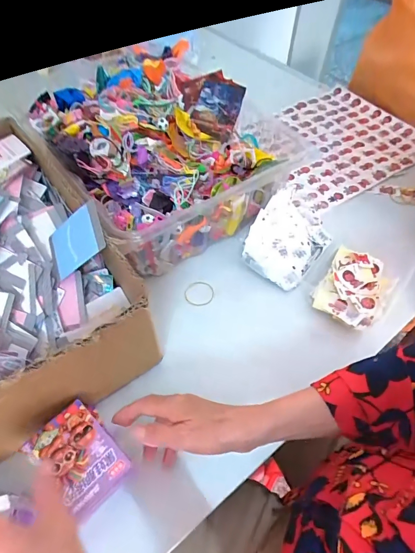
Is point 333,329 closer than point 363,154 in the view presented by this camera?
Yes

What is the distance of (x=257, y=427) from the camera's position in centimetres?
33.5

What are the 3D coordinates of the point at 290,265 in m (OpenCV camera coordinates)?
(0.128, -0.017, 0.555)

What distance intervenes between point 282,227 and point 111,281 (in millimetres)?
283

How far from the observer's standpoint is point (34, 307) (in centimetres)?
39.9

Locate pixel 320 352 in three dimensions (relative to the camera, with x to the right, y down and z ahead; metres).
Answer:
(0.159, 0.107, 0.505)

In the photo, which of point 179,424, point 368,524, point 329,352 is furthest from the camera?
point 329,352

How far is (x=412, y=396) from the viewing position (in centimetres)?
33.2

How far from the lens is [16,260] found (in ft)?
1.36

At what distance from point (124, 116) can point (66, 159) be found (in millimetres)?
115

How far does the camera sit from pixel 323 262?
56.4 centimetres

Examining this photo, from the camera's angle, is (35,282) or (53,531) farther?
(35,282)

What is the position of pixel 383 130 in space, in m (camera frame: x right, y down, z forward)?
(0.411, -0.343, 0.845)

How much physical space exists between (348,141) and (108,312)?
2.210 ft

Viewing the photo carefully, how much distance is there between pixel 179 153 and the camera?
604mm

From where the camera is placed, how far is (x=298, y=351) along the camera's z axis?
0.51 metres

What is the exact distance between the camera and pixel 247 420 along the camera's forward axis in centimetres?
33.8

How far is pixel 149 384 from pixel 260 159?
0.38 metres

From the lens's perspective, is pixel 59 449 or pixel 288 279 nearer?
pixel 59 449

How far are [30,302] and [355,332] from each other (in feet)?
1.37

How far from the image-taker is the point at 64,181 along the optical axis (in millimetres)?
437

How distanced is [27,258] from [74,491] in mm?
248

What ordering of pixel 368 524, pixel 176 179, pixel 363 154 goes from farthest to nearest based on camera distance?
pixel 363 154 → pixel 176 179 → pixel 368 524
